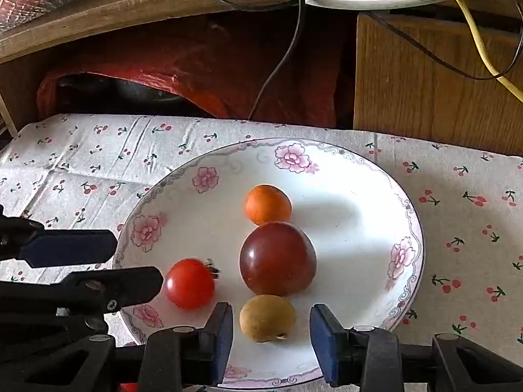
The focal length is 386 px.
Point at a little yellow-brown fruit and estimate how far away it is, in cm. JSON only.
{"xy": [267, 317], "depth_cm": 18.4}
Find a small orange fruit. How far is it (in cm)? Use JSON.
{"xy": [267, 204], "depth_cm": 24.3}
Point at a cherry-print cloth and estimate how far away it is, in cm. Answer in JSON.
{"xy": [503, 228], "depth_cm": 23.2}
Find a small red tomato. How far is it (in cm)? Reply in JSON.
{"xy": [189, 283], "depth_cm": 20.6}
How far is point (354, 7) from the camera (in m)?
0.214
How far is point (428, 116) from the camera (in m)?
0.282
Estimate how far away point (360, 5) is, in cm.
21.2
